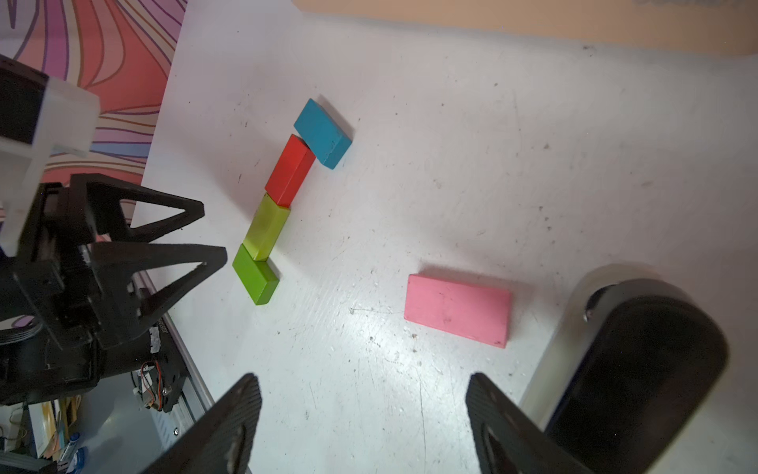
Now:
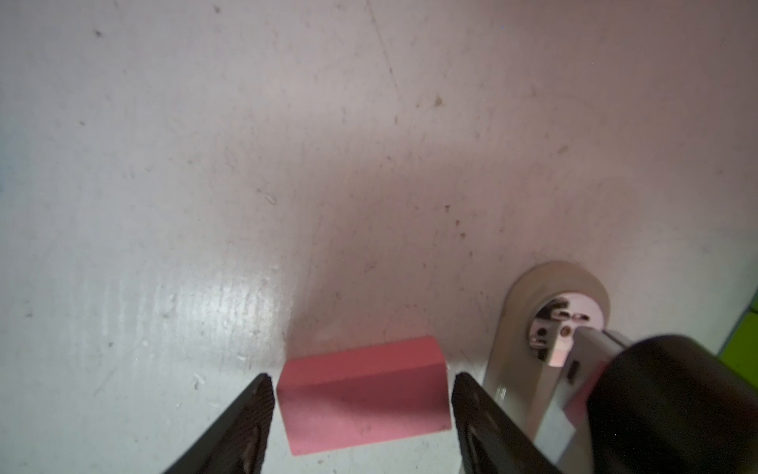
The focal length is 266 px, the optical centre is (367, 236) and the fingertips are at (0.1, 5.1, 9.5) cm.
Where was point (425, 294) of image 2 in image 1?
[513, 261]
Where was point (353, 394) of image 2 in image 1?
[447, 293]
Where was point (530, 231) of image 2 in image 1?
[608, 238]
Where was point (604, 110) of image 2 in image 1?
[694, 161]
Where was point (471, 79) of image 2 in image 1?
[572, 135]
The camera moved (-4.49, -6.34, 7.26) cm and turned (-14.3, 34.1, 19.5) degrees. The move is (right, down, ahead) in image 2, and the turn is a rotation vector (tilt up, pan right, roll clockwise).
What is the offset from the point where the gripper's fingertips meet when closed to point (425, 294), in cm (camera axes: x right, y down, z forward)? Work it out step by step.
In image 1: (513, 261)
Lens distortion: small
With the camera's turn undone = (513, 261) rotated by (14.3, -34.1, -19.5) degrees = (334, 175)
Disparity in y = 175 - 294 = -119 px
Pixels from centre = 175 - 236 = -61 px
Depth = (focal length * move down - pixels from centre * move ahead) / disparity = (266 * (-6.34) - (-61) * 7.26) / (-119) = (-1686.44 - (-442.86)) / (-119) = -1243.58 / (-119) = 10.5 cm
Right of the camera: about 2.3 cm
Down from the camera: about 2.1 cm
Offset = (right, down, depth) - fingertips = (2.3, 2.1, 10.5) - (0.1, 5.1, 9.5) = (2.2, -3.0, 1.0) cm
Would closing now pinch that exact spot? no
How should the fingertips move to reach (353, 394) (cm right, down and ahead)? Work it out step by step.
In image 1: (447, 293)
Lens distortion: small
With the camera's turn undone = (447, 293) rotated by (14.3, -34.1, -19.5) degrees = (289, 223)
Disparity in y = 223 - 394 = -171 px
Pixels from centre = 223 - 236 = -13 px
Depth = (focal length * move down - pixels from centre * move ahead) / disparity = (266 * (-6.34) - (-13) * 7.26) / (-171) = (-1686.44 - (-94.38)) / (-171) = -1592.06 / (-171) = 9.3 cm
Right of the camera: about -0.5 cm
Down from the camera: about 5.2 cm
Offset = (right, down, depth) - fingertips = (-0.5, 5.2, 9.3) - (0.1, 5.1, 9.5) = (-0.6, 0.1, -0.2) cm
Would closing now pinch that exact spot? yes
